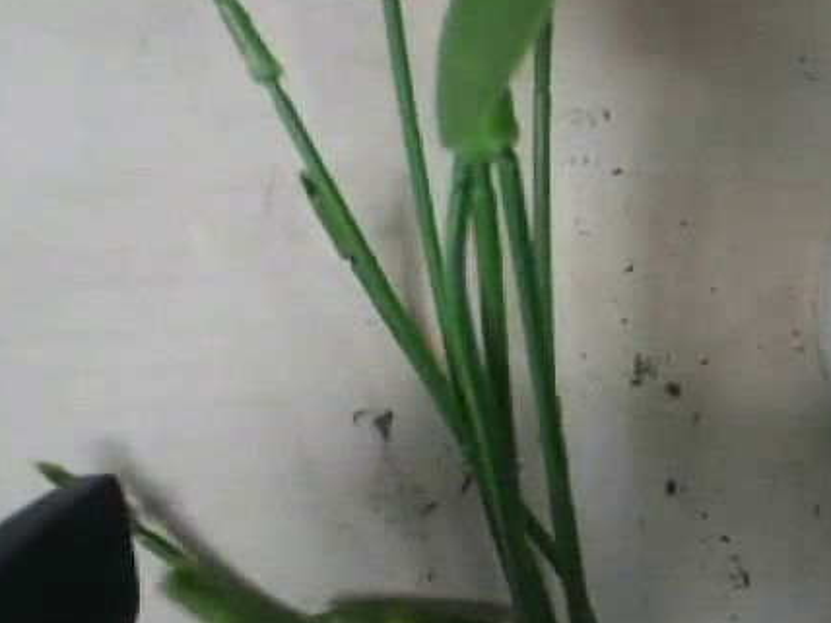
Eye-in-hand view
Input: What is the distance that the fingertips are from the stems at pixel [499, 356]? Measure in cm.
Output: Around 6.1 cm
